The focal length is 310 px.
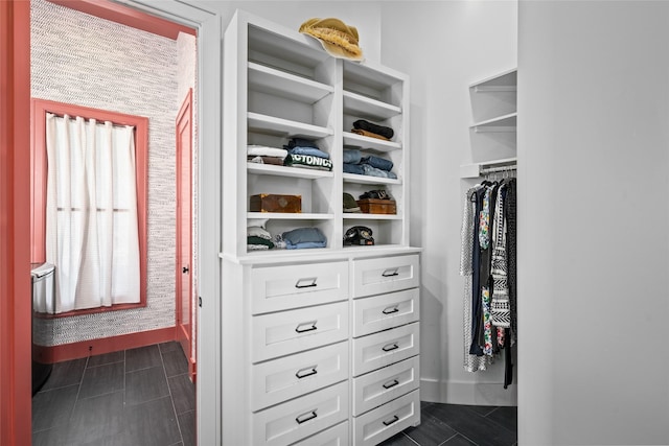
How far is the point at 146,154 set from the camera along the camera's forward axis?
3062 mm

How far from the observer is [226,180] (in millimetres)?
1525

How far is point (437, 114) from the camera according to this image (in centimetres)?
219

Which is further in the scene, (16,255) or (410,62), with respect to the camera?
(410,62)

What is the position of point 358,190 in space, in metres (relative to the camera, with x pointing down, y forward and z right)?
(-0.23, 2.15, 0.16)

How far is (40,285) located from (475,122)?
130 inches

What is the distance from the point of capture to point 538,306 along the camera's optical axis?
1.47ft

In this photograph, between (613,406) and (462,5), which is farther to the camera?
(462,5)

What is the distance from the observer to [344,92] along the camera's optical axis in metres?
1.75

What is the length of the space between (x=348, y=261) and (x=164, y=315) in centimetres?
257

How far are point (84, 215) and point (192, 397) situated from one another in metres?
1.91

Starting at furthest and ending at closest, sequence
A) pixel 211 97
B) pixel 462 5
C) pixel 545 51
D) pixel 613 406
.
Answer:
pixel 462 5, pixel 211 97, pixel 545 51, pixel 613 406

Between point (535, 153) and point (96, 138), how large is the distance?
354cm

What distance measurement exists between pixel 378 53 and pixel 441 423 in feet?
8.47

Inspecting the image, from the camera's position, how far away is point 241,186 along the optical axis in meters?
1.42

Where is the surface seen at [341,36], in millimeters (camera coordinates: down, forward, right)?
(-1010, 1658, 37)

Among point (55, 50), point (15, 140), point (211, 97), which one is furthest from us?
point (55, 50)

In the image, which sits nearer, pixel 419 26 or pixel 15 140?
pixel 15 140

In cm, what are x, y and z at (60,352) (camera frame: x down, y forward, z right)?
(114, 270, -241)

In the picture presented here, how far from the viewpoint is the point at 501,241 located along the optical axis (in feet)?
5.65

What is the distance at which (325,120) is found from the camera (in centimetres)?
178

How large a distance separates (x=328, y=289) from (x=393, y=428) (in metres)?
0.96

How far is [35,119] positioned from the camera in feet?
8.39
